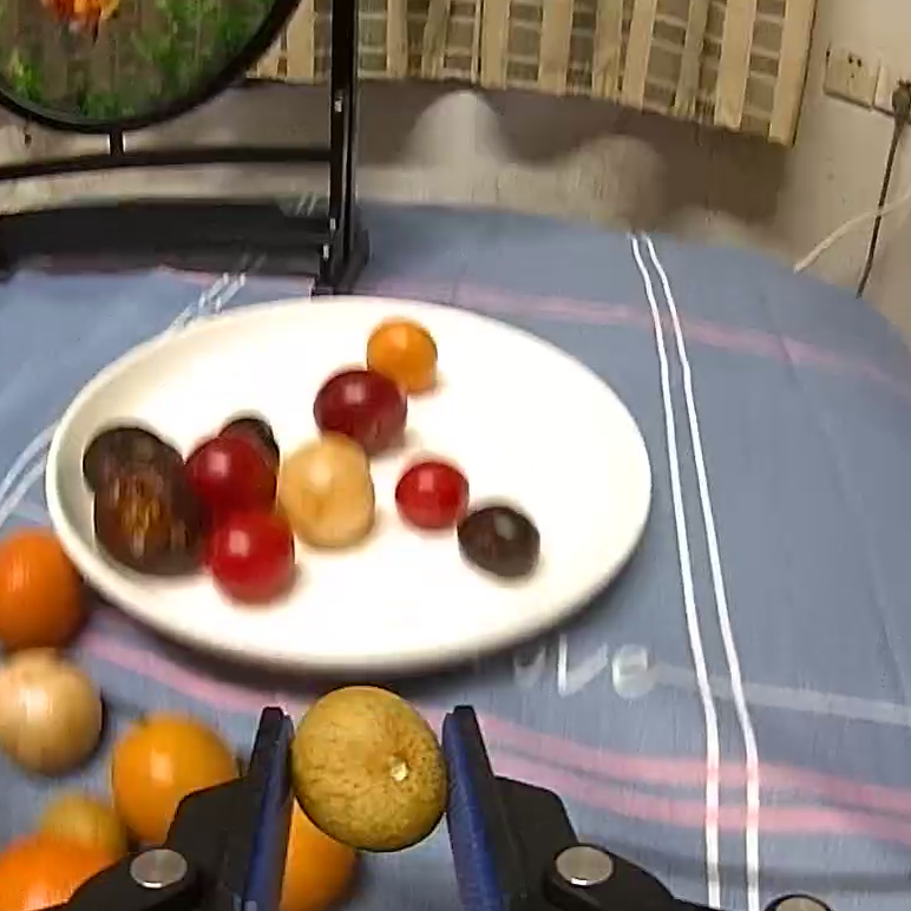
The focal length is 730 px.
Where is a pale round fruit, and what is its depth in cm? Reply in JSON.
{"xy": [366, 758], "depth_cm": 10.6}
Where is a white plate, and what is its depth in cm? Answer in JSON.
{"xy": [536, 433], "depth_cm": 33.8}
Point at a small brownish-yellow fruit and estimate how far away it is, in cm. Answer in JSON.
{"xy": [38, 705], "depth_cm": 20.3}
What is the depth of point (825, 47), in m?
0.71
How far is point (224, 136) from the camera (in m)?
1.04
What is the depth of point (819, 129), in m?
0.79
